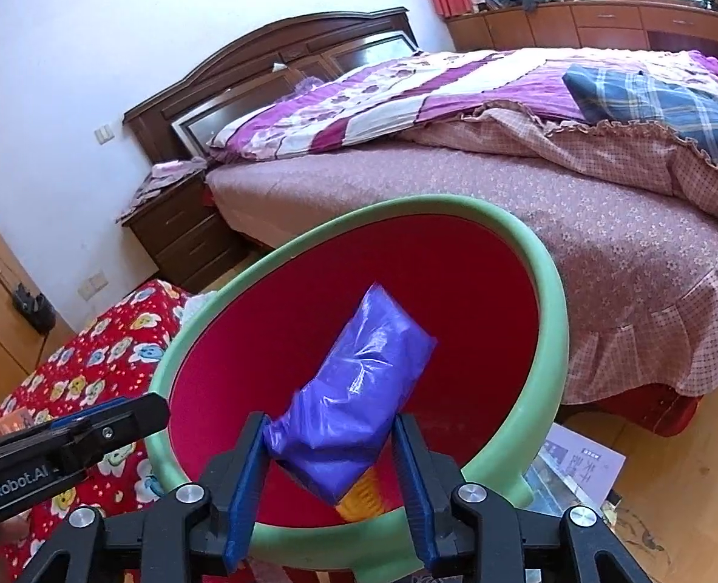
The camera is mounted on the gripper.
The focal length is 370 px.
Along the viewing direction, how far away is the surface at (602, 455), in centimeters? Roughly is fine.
30 cm
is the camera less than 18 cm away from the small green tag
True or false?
not visible
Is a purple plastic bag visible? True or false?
true
